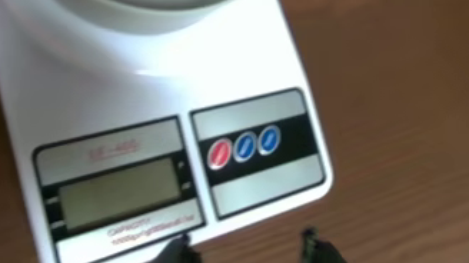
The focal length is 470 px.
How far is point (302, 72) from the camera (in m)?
0.268
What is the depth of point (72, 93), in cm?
21.3
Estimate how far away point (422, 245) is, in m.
0.292
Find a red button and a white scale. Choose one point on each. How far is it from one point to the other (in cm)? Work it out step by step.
Red button: at (219, 152), depth ~ 23.7 cm
White scale: at (169, 146), depth ~ 22.6 cm
Difference in the image plane ~ 2.4 cm
Depth difference = 23.7 - 22.6 = 1.1 cm
Distance = sqrt(difference in the image plane**2 + depth difference**2) = sqrt(2.4**2 + 1.1**2) = 2.6 cm
